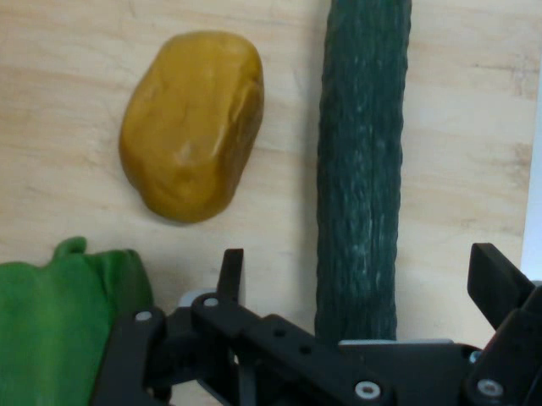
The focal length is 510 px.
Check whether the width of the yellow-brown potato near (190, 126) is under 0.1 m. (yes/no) yes
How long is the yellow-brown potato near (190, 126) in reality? approximately 0.090 m
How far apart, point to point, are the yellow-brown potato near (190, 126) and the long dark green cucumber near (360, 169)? approximately 0.077 m
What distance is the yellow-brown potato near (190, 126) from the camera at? approximately 0.223 m
